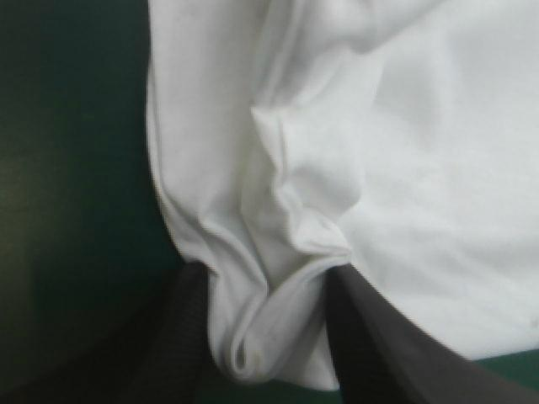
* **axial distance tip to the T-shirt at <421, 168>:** 1.4 cm
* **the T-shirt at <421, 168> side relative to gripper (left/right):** Right
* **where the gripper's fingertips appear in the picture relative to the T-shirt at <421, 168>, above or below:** Below
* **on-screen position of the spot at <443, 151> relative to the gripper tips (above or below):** Above
